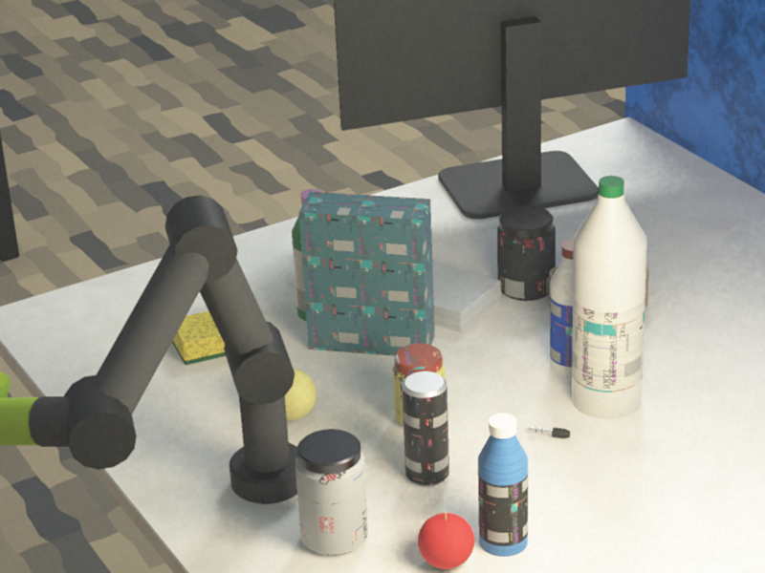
Prompt: Depth check: which is nearer the camera, the bottle @ x=503, y=490 or the monitor @ x=505, y=70?
Response: The bottle

Prompt: does the plug @ x=554, y=432 sit closer to the lens than the spot at pixel x=759, y=21 does
Response: Yes

Prompt: Estimate how far from the lens the jar @ x=331, y=492 is.
Response: About 2.09 m

Prompt: What is the depth value of the spot at pixel x=505, y=521?
Response: About 2.10 m

Prompt: What's the camera's distance to the spot at pixel x=515, y=202?
Response: About 2.85 m

